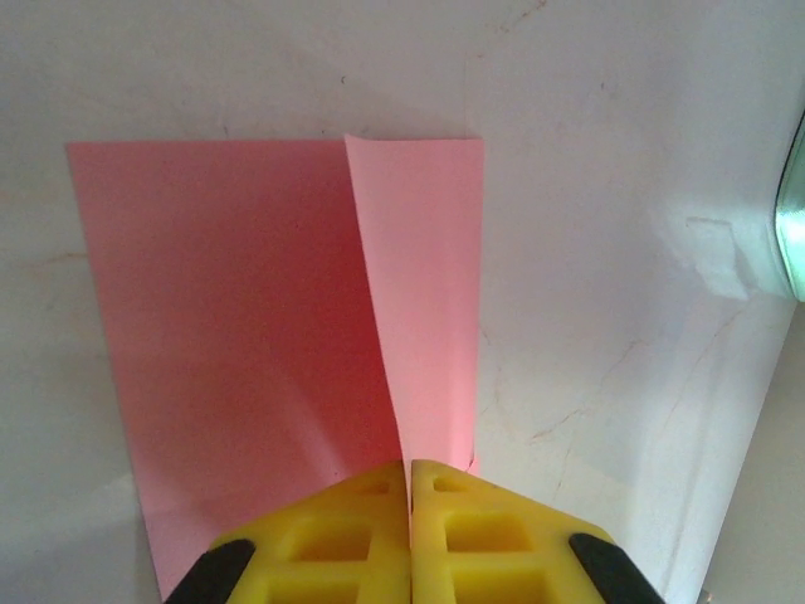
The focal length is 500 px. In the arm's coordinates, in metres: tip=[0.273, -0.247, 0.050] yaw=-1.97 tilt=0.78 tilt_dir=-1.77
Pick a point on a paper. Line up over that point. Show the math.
Paper: at (239, 307)
Where the gripper would land: (316, 422)
Gap right in the image ≈ -0.015 m
Gap up in the image ≈ 0.032 m
Image right, in the arm's axes = (cos(yaw), sin(yaw)) = (cos(-1.97), sin(-1.97)) = (-0.389, -0.921)
Image up, in the arm's axes = (-sin(yaw), cos(yaw)) = (0.921, -0.389)
Move = gap right · image right + gap up · image up = -0.015 · (-0.389, -0.921) + 0.032 · (0.921, -0.389) = (0.035, 0.001) m
New position = tip + move = (0.273, -0.247) + (0.035, 0.001) = (0.308, -0.246) m
Distance to move = √(0.035² + 0.001²) = 0.035 m
Lined up to begin with (within 0.02 m)? 0.035 ≥ 0.02, so no
